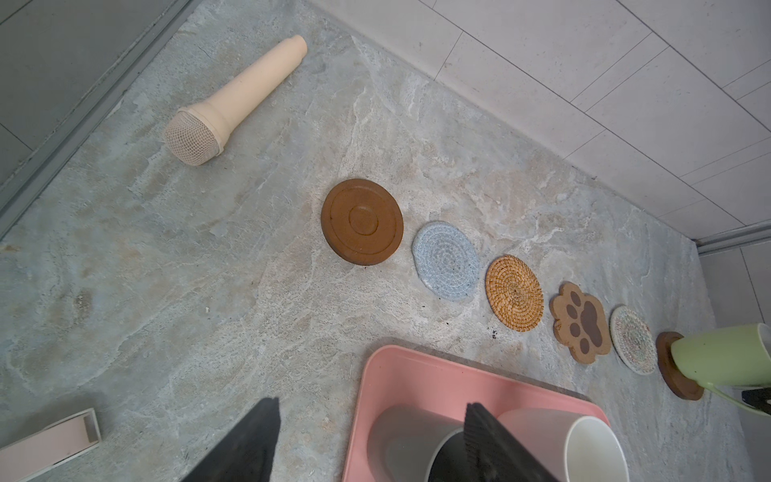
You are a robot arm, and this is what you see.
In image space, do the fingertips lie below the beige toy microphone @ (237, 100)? yes
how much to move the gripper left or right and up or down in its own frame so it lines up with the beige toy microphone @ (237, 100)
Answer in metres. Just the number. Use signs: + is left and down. (+0.154, -0.094)
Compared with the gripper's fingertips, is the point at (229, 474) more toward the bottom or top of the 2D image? bottom
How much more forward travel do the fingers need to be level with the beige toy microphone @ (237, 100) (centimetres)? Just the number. 28.1
